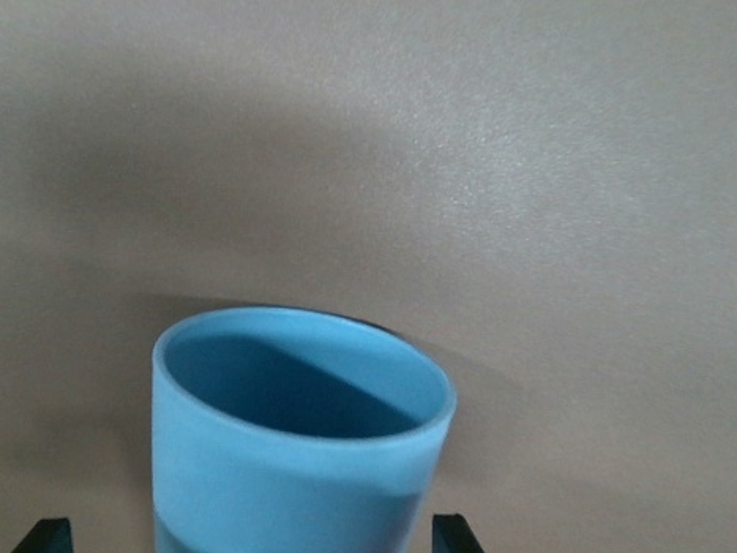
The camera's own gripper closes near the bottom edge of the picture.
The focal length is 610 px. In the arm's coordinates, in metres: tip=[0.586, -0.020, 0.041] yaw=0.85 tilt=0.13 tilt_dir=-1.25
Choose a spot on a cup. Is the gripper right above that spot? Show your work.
Cup: pixel (294, 495)
Spot straight below the gripper: (254, 528)
Gap right in the image ≈ 0.012 m
Gap up in the image ≈ 0.023 m
Image right, in the arm's axes = (cos(yaw), sin(yaw)) = (cos(0.85), sin(0.85)) = (0.660, 0.751)
Image up, in the arm's axes = (-sin(yaw), cos(yaw)) = (-0.751, 0.660)
Move = gap right × image right + gap up × image up = 0.012 × (0.660, 0.751) + 0.023 × (-0.751, 0.660) = (-0.009, 0.024) m
Target = tip + move = (0.586, -0.020) + (-0.009, 0.024) = (0.577, 0.004) m
Distance to move = √((-0.009)² + 0.024²) = 0.026 m
Lined up (within 0.02 m)? 0.026 ≥ 0.02, so no
